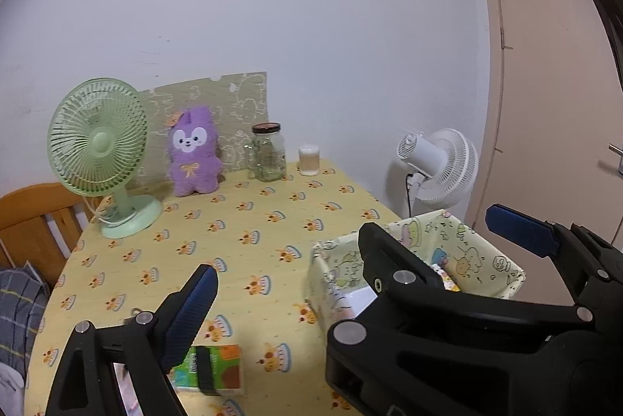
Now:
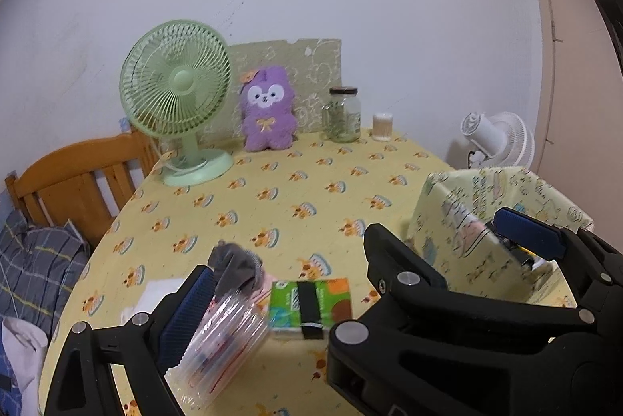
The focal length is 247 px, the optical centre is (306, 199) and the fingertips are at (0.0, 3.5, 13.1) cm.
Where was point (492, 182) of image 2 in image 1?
[400, 236]
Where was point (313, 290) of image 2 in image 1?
[208, 355]
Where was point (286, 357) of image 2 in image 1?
[193, 409]
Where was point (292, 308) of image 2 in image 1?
[190, 371]
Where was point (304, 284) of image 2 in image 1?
[201, 349]
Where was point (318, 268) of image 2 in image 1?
[221, 329]
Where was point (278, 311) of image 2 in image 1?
[180, 373]
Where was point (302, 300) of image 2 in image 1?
[199, 364]
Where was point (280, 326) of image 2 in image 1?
[181, 385]
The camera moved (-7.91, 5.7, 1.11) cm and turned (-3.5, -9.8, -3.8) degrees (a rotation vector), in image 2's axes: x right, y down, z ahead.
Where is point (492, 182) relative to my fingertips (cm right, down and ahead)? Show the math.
Same point in image 1: (400, 236)
Lens distortion: too large to triangulate
Depth ≈ 24.4 cm
Right of the camera ≈ 23.2 cm
Down from the camera ≈ -2.1 cm
From the fingertips = (right, down, depth) - fingertips = (23.2, -2.1, 24.4) - (0.0, 3.5, 13.1) = (23.2, -5.6, 11.3) cm
Would the fingertips close on that exact spot? no
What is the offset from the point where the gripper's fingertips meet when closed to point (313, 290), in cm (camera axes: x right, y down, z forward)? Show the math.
Same point in image 1: (208, 355)
Lens distortion: too large to triangulate
Depth ≈ 21.0 cm
Right of the camera ≈ 0.6 cm
Down from the camera ≈ 8.0 cm
From the fingertips = (right, down, depth) - fingertips = (0.6, 8.0, 21.0) - (0.0, 3.5, 13.1) = (0.6, 4.5, 7.9) cm
Would the fingertips close on that exact spot? no
